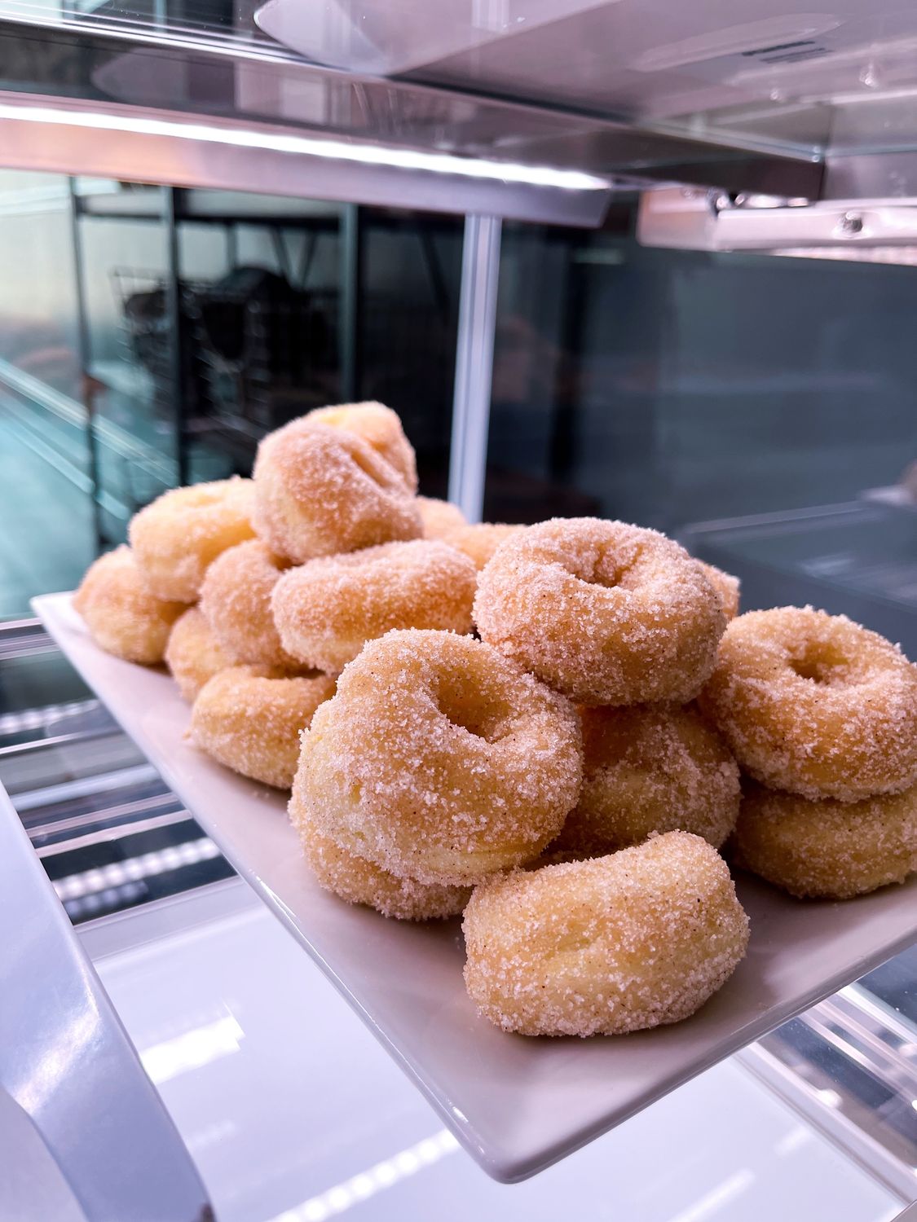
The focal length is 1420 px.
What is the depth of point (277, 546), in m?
0.37
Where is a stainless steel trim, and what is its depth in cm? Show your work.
Pixel: (473, 363)
Edges: (469, 520), (483, 217)
Span in pixels = sqrt((483 - 469)^2 + (520 - 217)^2) = 303 px
Actual span: about 16.7 cm
Distance from the camera = focal length * actual span / span in pixels = 1420 * 16.7 / 303 = 78.3 cm
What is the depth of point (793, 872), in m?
0.31
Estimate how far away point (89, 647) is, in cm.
42.6
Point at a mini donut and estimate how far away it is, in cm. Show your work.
Pixel: (440, 759)
Edges: (303, 752), (579, 769)
Span in pixels = sqrt((579 - 303)^2 + (769 - 752)^2) = 277 px
Actual span: about 5.5 cm
Distance from the camera = focal length * actual span / span in pixels = 1420 * 5.5 / 277 = 28.2 cm
